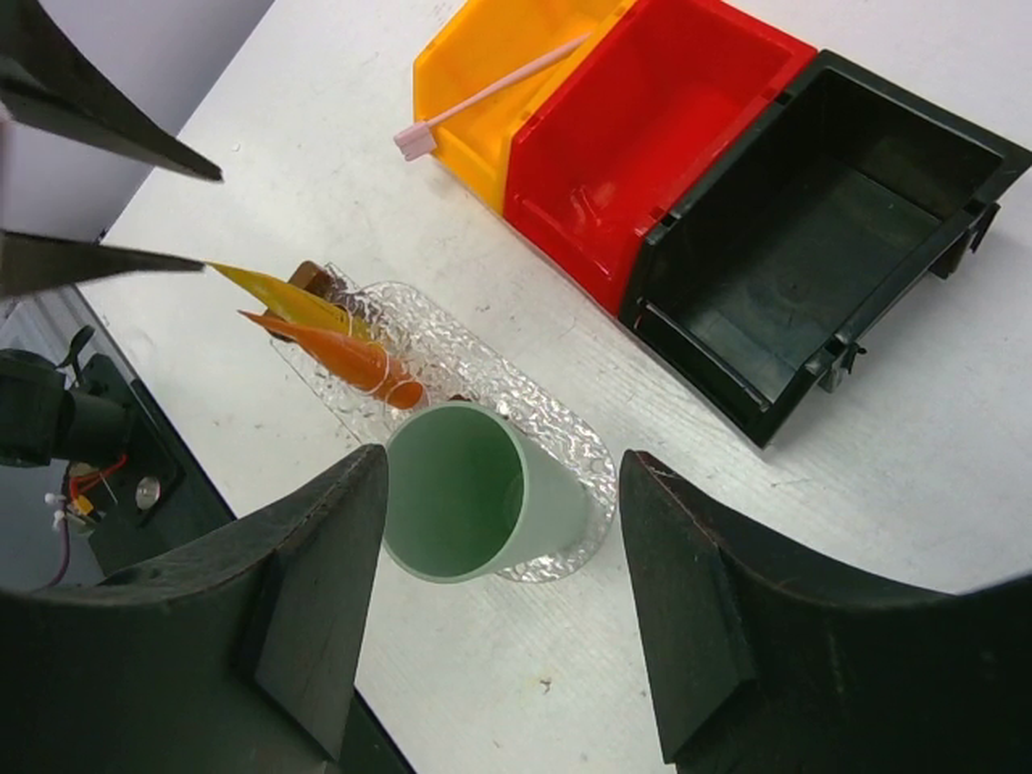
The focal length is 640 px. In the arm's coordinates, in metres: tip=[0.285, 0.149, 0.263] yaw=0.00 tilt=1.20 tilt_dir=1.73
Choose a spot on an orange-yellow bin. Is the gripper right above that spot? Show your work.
Orange-yellow bin: pixel (492, 36)
Going straight down, the gripper lands at: (681, 536)
Gap right in the picture ≈ -0.102 m
Gap up in the picture ≈ 0.370 m
Picture right, in the arm's axes = (cos(yaw), sin(yaw)) = (cos(0.00), sin(0.00)) = (1.000, 0.000)
Picture up, in the arm's axes = (-sin(yaw), cos(yaw)) = (0.000, 1.000)
Move = gap right × picture right + gap up × picture up = -0.102 × (1.000, 0.000) + 0.370 × (0.000, 1.000) = (-0.102, 0.370) m
Goal = tip + move = (0.285, 0.149) + (-0.102, 0.370) = (0.183, 0.519) m
Distance to move = √((-0.102)² + 0.370²) = 0.384 m
Lined up (within 0.02 m)? 0.384 ≥ 0.02, so no
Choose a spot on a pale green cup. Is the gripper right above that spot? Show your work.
Pale green cup: pixel (481, 503)
Going straight down, the gripper lands at: (681, 536)
Gap right in the picture ≈ -0.118 m
Gap up in the picture ≈ 0.021 m
Picture right, in the arm's axes = (cos(yaw), sin(yaw)) = (cos(0.00), sin(0.00)) = (1.000, 0.000)
Picture up, in the arm's axes = (-sin(yaw), cos(yaw)) = (0.000, 1.000)
Move = gap right × picture right + gap up × picture up = -0.118 × (1.000, 0.000) + 0.021 × (0.000, 1.000) = (-0.118, 0.021) m
Goal = tip + move = (0.285, 0.149) + (-0.118, 0.021) = (0.167, 0.170) m
Distance to move = √((-0.118)² + 0.021²) = 0.120 m
Lined up (within 0.02 m)? 0.120 ≥ 0.02, so no
